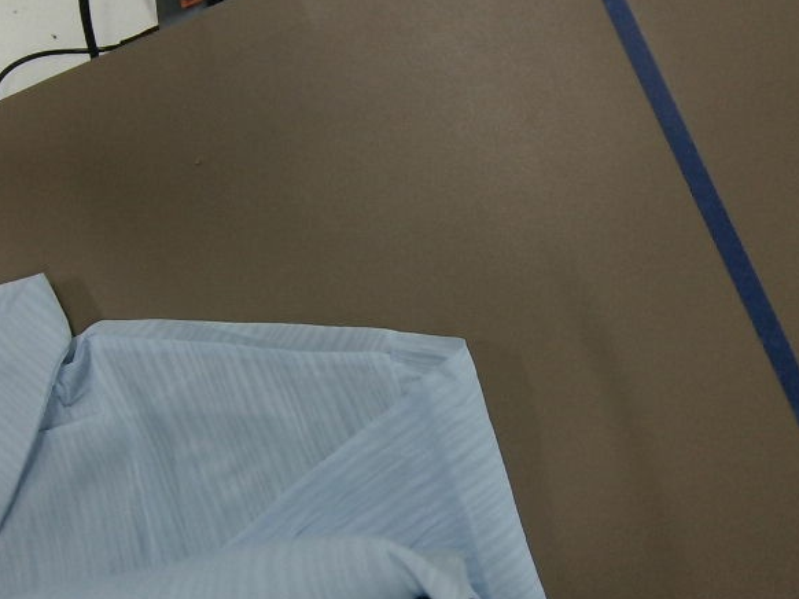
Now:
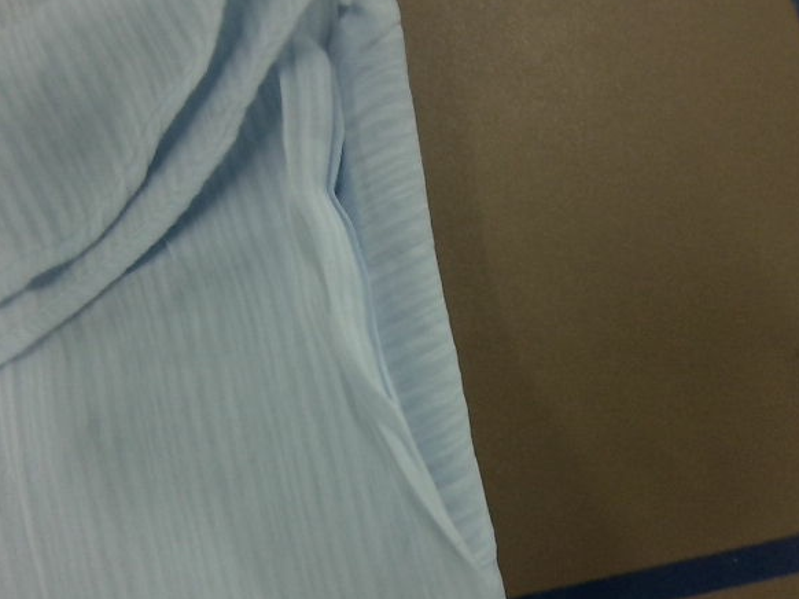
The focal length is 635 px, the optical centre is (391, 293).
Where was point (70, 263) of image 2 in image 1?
hidden
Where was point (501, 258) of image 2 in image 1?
[572, 538]
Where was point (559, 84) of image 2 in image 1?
[597, 405]
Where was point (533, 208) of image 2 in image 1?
[590, 499]
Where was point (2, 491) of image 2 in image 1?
out of view
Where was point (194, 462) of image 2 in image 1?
out of view
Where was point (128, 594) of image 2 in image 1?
out of view
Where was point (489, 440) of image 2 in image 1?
out of view
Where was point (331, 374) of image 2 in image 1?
out of view
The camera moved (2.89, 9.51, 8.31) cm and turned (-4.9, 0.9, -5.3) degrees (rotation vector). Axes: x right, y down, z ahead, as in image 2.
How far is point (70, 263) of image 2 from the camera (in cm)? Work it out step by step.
Match in image 1: hidden, so can't triangulate
Depth by eye ≈ 20.3 cm
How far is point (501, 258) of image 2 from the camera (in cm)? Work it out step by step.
Match in image 1: (572, 538)
Lens distortion: small
With the camera's turn undone = (572, 538) rotated by (4.9, -0.9, 5.3) degrees = (536, 491)
Parallax in y = 491 − 258 = 233 px
Pixels from centre = 491 − 293 = 198 px
Depth = (focal length × move down − pixels from centre × move ahead) ÷ parallax = (635 × 9.51 − 198 × 8.31) ÷ 233 = (6038.85 − 1645.38) ÷ 233 = 4393.47 ÷ 233 = 18.9 cm
